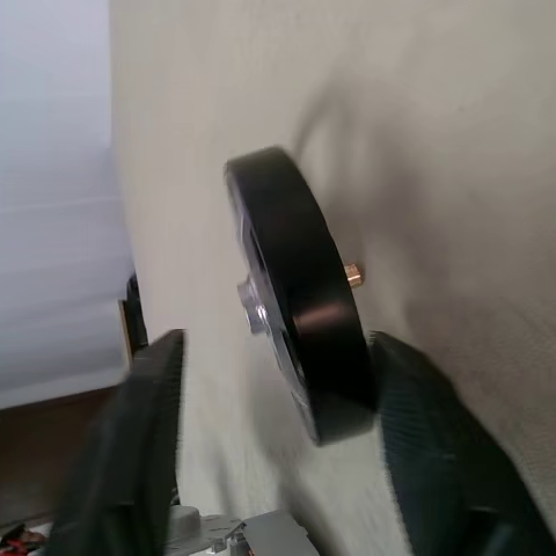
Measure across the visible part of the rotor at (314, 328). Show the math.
True span ≈ 6.2 cm
Edges: (253, 153), (352, 434)
Span in pixels = √((352 - 253)² + (434 - 153)²) = 298 px
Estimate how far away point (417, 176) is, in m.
0.096
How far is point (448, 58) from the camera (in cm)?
8.4
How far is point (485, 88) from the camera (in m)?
0.077
